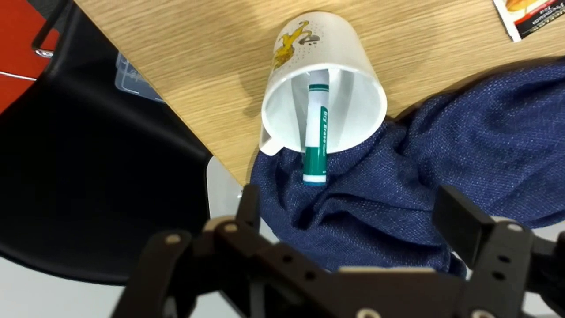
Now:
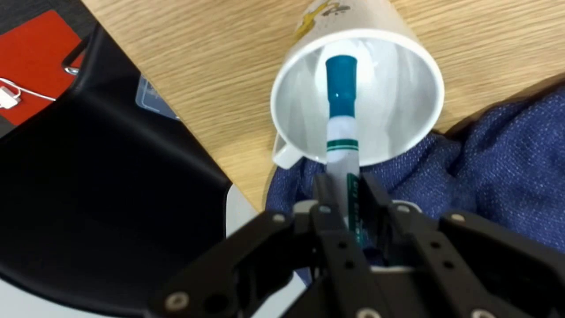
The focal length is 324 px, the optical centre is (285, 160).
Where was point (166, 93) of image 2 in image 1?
[163, 91]
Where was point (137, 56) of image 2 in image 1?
[137, 61]
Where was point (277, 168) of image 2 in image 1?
[260, 151]
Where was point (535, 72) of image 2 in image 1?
[460, 72]
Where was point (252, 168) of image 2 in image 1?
[237, 150]
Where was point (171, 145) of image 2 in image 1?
[150, 124]
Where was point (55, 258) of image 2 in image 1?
[53, 236]
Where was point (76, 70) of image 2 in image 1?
[47, 53]
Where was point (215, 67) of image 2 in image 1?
[206, 70]
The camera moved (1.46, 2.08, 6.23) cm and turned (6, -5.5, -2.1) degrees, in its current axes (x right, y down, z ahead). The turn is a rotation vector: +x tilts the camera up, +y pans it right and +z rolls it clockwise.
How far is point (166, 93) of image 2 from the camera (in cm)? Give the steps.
Match in image 1: (163, 91)
Lens distortion: small
With the camera's turn undone = (163, 91) rotated by (-6, 5.5, 2.1) degrees = (201, 124)
Parallax in x = 201 - 166 = 35 px
Pixels from centre = 201 - 285 = -84 px
Depth = (focal length × move right - pixels from centre × move ahead) / parallax = (324 × 1.46 - (-84) × 6.23) / 35 = (473.04 - (-523.32)) / 35 = 996.36 / 35 = 28.5 cm
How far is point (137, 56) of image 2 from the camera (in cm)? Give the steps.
Match in image 1: (137, 61)
Lens distortion: small
With the camera's turn undone = (137, 61) rotated by (-6, 5.5, 2.1) degrees = (179, 96)
Parallax in x = 179 - 137 = 42 px
Pixels from centre = 179 - 285 = -106 px
Depth = (focal length × move right - pixels from centre × move ahead) / parallax = (324 × 1.46 - (-106) × 6.23) / 42 = (473.04 - (-660.38)) / 42 = 1133.42 / 42 = 27.0 cm
